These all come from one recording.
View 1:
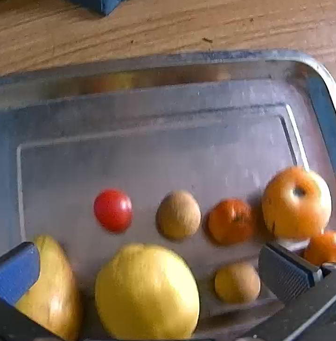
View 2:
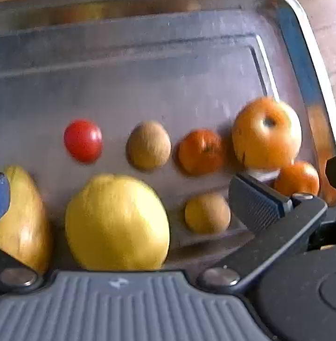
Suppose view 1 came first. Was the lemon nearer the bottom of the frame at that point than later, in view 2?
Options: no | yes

yes

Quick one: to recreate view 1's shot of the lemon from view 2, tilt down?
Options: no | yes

no

